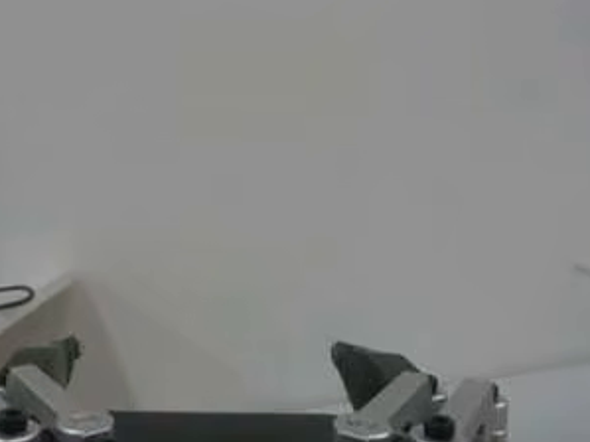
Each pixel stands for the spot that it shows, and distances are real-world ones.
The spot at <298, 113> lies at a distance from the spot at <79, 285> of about 12.4 inches.
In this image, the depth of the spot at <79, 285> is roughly 28.6 inches.
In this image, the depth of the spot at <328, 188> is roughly 27.7 inches.
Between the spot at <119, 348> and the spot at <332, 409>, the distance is 9.7 inches.
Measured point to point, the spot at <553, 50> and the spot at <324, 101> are 8.8 inches apart.
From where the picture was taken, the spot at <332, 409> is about 28.0 inches away.
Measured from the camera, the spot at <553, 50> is 26.7 inches away.
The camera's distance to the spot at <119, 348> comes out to 28.9 inches.
